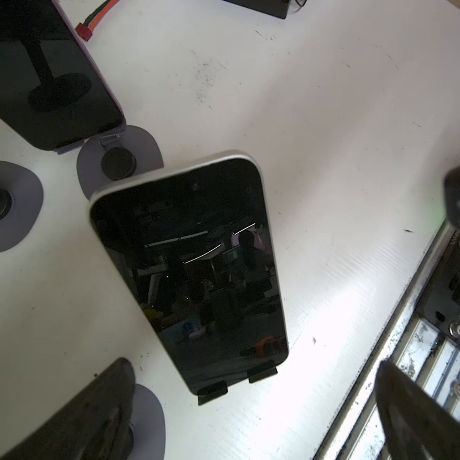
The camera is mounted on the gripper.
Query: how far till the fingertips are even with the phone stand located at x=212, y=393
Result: 46 mm
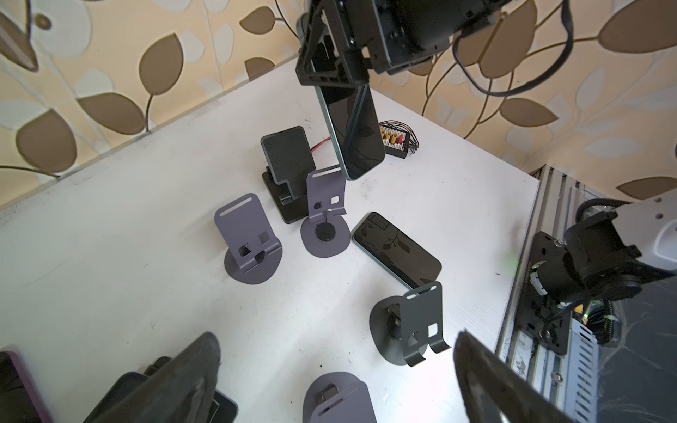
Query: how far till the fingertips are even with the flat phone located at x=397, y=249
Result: 264 mm
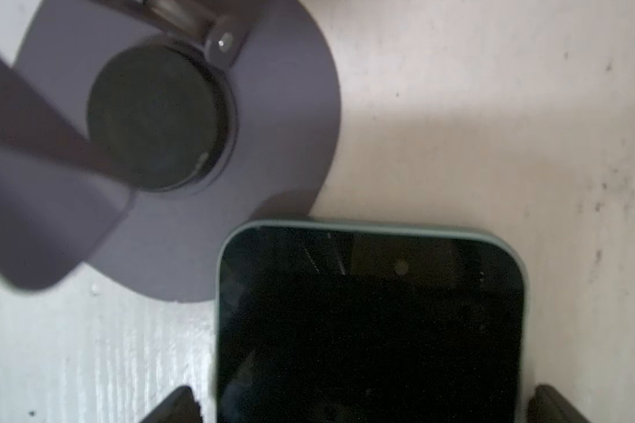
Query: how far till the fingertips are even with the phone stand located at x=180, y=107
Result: 30 mm
